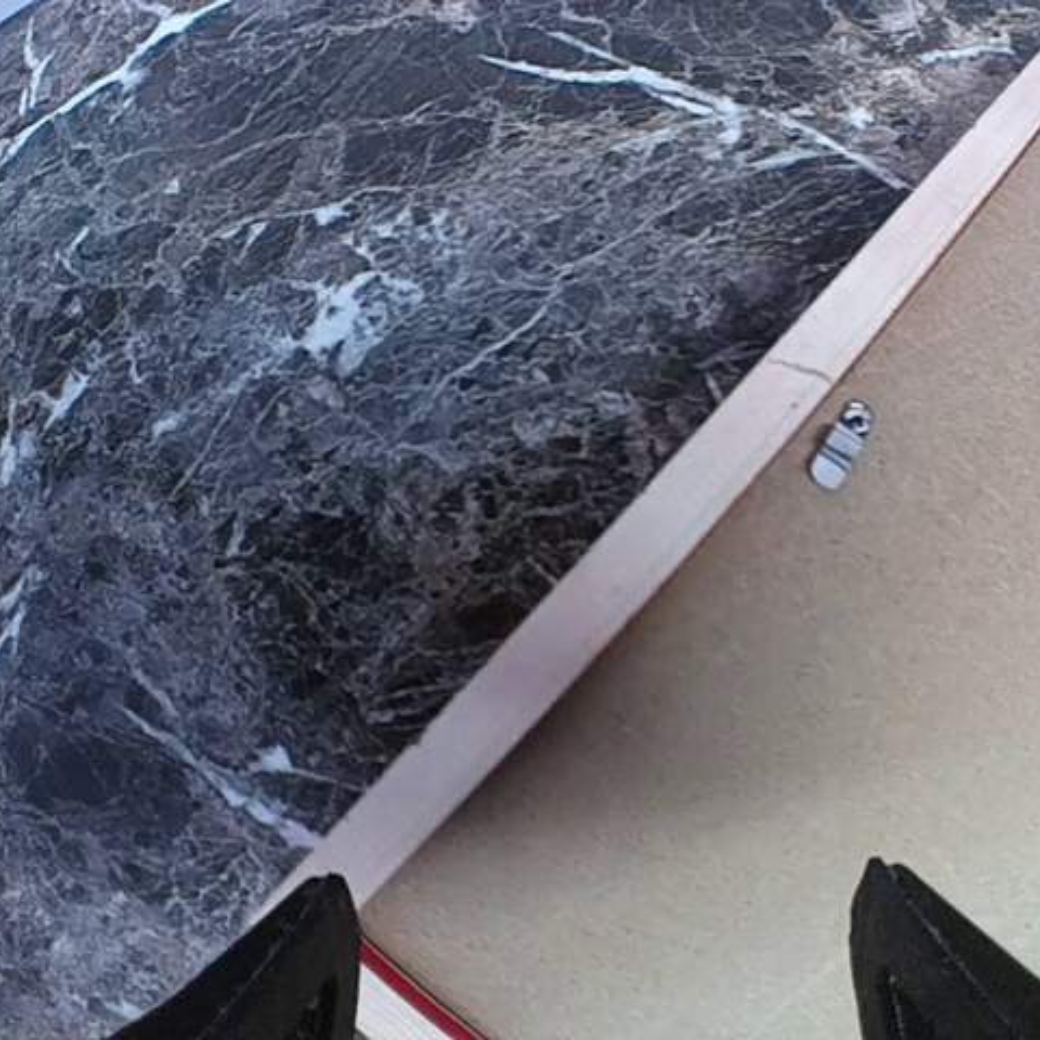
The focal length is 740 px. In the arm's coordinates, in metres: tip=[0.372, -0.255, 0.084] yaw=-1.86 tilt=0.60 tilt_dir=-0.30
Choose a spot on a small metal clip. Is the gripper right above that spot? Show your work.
Small metal clip: pixel (833, 464)
Going straight down, the gripper lands at: (605, 824)
Error right in the image ≈ 0.053 m
Error up in the image ≈ 0.078 m
Image right, in the arm's axes = (cos(yaw), sin(yaw)) = (cos(-1.86), sin(-1.86)) = (-0.285, -0.958)
Image up, in the arm's axes = (-sin(yaw), cos(yaw)) = (0.958, -0.285)
Move = error right × image right + error up × image up = 0.053 × (-0.285, -0.958) + 0.078 × (0.958, -0.285) = (0.060, -0.073) m
Goal = tip + move = (0.372, -0.255) + (0.060, -0.073) = (0.432, -0.328) m
Distance to move = √(0.060² + (-0.073)²) = 0.094 m
Lined up (within 0.02 m)? 0.094 ≥ 0.02, so no
